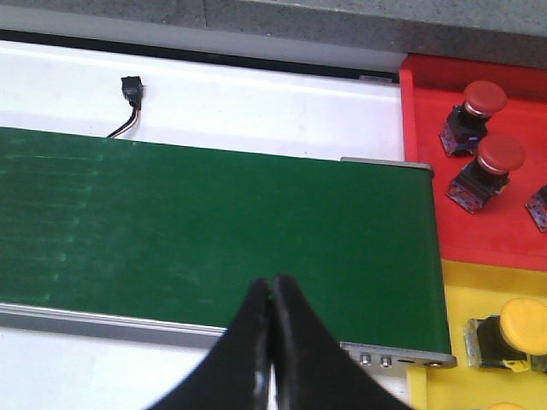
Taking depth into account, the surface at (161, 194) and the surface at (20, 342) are 6.5 inches apart.
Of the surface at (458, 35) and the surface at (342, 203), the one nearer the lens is the surface at (342, 203).
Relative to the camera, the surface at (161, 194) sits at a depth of 13.1 inches.
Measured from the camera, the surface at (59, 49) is 20.3 inches away.
